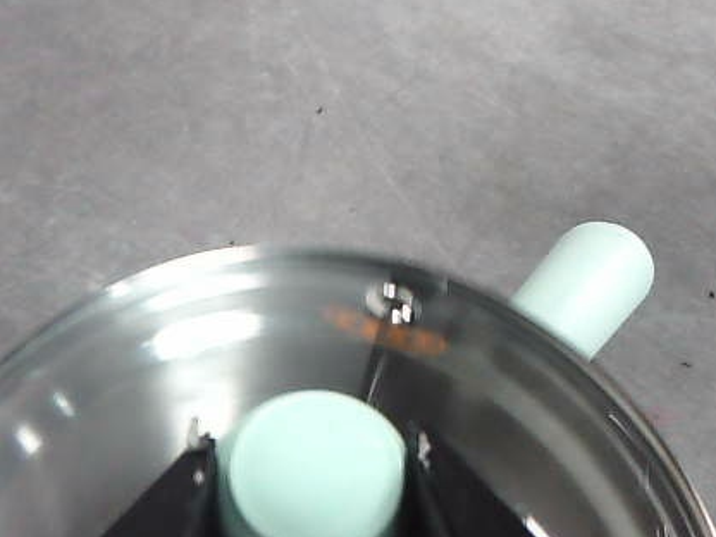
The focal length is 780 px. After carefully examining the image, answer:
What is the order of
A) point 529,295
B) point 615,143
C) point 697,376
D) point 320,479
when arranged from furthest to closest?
1. point 615,143
2. point 697,376
3. point 529,295
4. point 320,479

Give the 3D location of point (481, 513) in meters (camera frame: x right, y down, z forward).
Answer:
(0.014, 0.029, 0.093)

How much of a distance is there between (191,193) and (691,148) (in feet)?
0.98

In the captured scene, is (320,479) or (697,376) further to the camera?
(697,376)

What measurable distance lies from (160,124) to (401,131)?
14.3 centimetres

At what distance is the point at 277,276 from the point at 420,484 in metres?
0.09

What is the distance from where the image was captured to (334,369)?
0.618 ft

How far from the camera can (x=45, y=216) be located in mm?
397

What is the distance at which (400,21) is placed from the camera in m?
0.56

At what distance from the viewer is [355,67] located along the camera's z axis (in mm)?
512

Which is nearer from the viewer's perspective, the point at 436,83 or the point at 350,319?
the point at 350,319

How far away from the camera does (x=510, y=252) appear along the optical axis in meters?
0.41

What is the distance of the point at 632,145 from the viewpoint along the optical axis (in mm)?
483

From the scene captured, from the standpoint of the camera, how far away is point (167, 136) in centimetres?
44.9

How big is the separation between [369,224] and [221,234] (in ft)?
0.26

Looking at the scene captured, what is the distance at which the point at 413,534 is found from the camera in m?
0.11

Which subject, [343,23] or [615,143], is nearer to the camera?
[615,143]

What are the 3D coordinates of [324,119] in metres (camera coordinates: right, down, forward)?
(-0.020, -0.090, 0.473)

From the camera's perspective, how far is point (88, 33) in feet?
1.68

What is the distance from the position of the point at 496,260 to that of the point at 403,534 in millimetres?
306

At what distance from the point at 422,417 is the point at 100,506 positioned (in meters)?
0.08

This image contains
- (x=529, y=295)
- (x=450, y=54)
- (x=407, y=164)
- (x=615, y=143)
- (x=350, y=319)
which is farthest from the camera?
(x=450, y=54)

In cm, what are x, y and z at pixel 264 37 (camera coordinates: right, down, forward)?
(-6.4, -15.7, 52.8)
